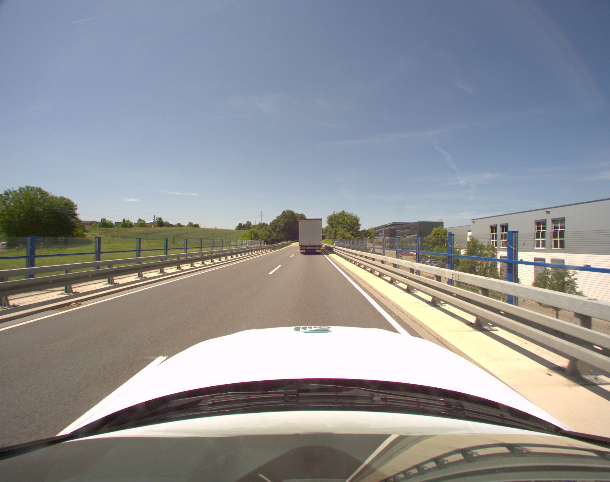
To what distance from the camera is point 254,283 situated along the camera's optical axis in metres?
8.31

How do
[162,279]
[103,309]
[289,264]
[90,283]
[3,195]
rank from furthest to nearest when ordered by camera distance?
[3,195], [289,264], [162,279], [90,283], [103,309]

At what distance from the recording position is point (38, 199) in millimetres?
63095

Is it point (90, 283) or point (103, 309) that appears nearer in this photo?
point (103, 309)

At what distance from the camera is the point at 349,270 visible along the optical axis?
11.5 m

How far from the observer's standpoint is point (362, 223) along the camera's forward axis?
5848 cm

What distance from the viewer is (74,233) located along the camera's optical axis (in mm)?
73754

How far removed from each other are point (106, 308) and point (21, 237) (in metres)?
90.5

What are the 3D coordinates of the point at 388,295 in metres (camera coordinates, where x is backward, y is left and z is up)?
(-5.83, -2.02, -1.41)

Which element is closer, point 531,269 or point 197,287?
point 197,287

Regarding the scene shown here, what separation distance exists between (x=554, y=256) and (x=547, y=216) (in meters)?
7.08

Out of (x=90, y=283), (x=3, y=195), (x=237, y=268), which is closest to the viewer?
(x=90, y=283)

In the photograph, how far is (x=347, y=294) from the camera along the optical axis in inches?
250

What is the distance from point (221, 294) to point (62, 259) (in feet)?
241

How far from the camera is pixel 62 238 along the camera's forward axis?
7063 centimetres

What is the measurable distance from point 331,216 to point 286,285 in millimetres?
51731

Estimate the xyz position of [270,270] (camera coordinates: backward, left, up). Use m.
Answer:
(-12.11, 2.08, -1.60)

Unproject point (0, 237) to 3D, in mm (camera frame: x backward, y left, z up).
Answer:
(-69512, 94110, 791)

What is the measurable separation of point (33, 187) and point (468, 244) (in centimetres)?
10533

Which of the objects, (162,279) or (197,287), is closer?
(197,287)

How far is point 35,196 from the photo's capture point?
205ft

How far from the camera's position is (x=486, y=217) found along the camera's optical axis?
55915 mm

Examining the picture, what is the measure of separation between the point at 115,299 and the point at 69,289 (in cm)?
159
